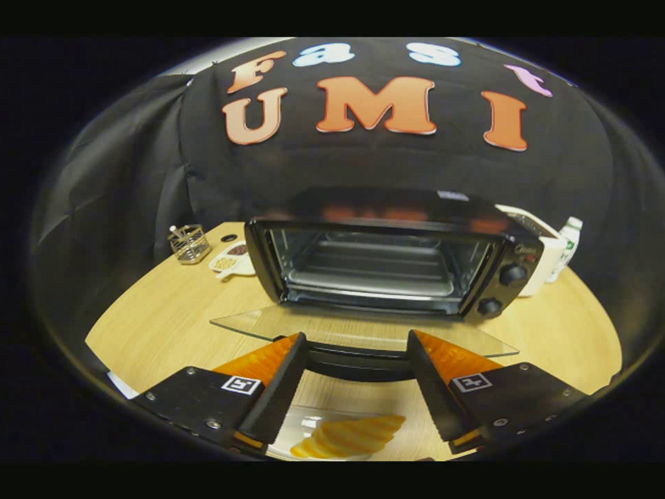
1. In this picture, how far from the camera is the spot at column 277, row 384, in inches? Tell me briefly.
The spot at column 277, row 384 lies at roughly 3 inches from the camera.
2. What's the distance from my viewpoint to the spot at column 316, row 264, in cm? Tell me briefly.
Measured from the camera, the spot at column 316, row 264 is 40 centimetres away.
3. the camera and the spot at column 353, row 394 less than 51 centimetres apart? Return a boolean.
true
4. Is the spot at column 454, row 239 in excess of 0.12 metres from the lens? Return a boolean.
true
